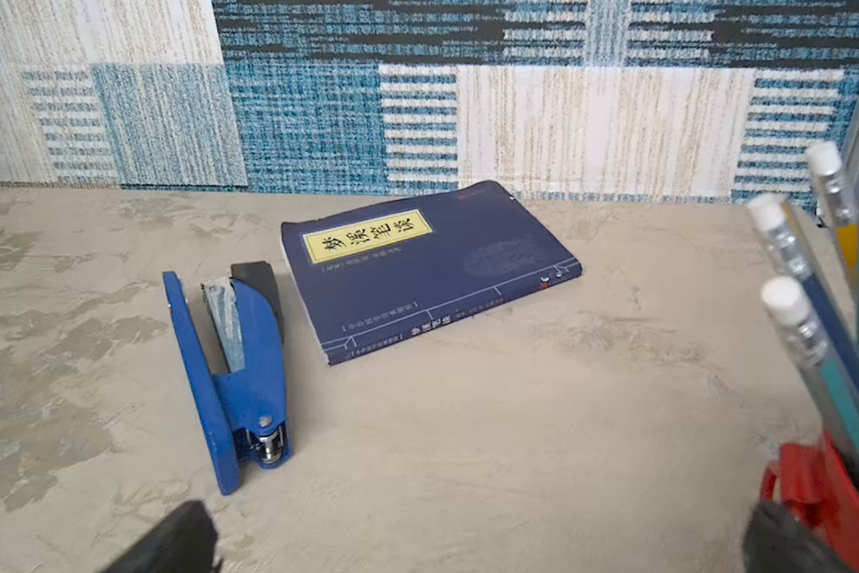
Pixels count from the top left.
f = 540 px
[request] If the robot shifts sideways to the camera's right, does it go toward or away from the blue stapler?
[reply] away from
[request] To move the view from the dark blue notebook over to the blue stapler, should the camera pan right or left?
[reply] left
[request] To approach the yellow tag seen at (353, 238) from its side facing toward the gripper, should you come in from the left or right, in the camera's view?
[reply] right
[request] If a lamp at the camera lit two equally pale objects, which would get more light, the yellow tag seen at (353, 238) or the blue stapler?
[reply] the blue stapler
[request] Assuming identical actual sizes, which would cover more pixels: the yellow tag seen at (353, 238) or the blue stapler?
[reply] the blue stapler
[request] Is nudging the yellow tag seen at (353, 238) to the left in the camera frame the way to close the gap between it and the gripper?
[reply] no
